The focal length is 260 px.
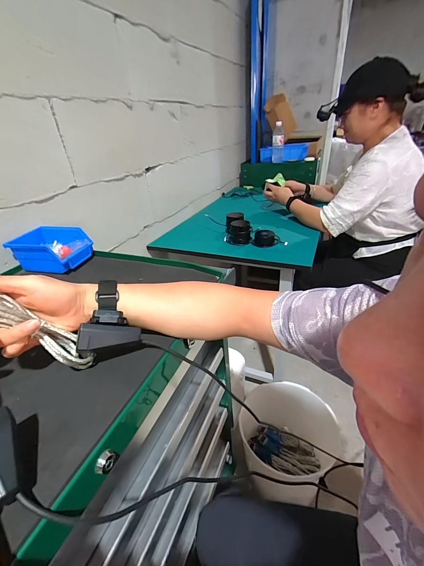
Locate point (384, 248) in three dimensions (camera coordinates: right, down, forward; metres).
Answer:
(0.677, -0.134, 1.024)

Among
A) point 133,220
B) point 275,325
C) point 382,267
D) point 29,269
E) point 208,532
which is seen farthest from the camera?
point 382,267

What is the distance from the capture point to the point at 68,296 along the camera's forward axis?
0.308 m

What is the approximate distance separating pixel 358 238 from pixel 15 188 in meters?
1.139

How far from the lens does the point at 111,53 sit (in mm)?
913

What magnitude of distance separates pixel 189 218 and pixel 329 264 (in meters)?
0.668

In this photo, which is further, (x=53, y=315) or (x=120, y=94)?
(x=120, y=94)

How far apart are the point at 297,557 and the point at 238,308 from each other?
404mm

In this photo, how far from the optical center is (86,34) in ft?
2.652

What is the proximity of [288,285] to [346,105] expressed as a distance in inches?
25.30

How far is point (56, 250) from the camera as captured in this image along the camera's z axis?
2.036ft

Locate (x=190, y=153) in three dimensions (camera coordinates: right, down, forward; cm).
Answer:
(-10.4, -62.2, 125.5)

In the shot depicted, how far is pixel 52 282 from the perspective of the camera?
30.5cm

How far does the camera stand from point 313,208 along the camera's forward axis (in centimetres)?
102.3

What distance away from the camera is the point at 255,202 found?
1339 mm

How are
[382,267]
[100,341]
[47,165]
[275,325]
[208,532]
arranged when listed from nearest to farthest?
1. [100,341]
2. [275,325]
3. [208,532]
4. [47,165]
5. [382,267]

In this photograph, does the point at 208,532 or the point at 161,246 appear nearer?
the point at 208,532

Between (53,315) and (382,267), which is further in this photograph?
(382,267)

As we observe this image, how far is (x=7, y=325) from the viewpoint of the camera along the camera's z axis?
288 millimetres

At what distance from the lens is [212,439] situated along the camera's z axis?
0.623 meters

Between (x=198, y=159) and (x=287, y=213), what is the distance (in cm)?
51.1

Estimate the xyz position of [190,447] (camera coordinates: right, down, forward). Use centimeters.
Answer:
(-4.1, 31.4, 50.1)

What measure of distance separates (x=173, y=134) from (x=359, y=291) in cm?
108.8
